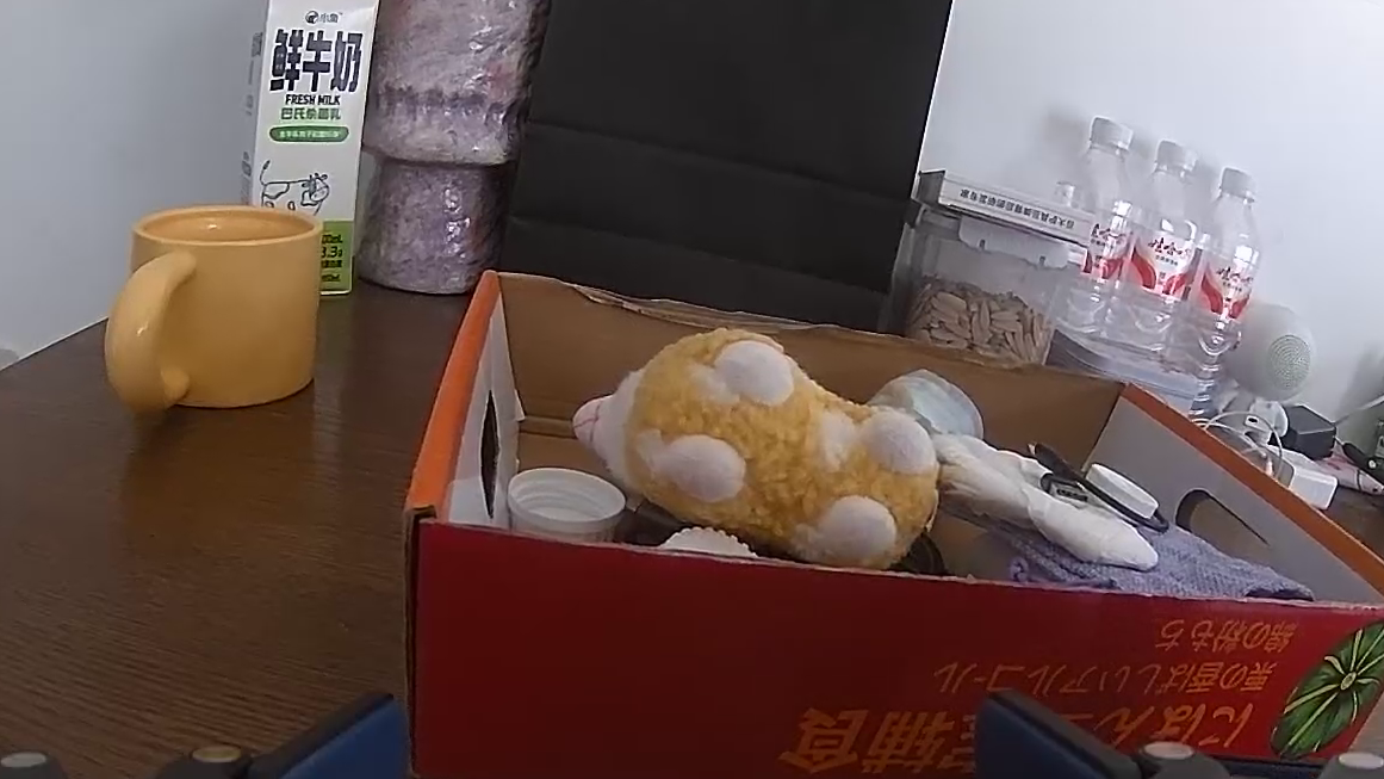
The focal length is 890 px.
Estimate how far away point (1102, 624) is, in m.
0.198
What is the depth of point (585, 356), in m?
0.384
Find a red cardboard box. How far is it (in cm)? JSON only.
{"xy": [563, 666], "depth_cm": 18.1}
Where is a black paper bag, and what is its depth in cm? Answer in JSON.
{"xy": [734, 79], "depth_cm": 52.4}
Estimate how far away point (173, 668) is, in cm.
20.8
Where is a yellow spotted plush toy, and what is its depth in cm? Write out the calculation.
Pixel: (721, 430)
Edges: (629, 375), (915, 535)
Apparent size = √((915 - 629)² + (535 - 375)²) = 328 px
True size ≈ 10.1 cm
Depth = focal length × true size / apparent size = 890 × 10.1 / 328 = 27.4 cm
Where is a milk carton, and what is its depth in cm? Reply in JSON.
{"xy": [317, 36], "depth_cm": 46.4}
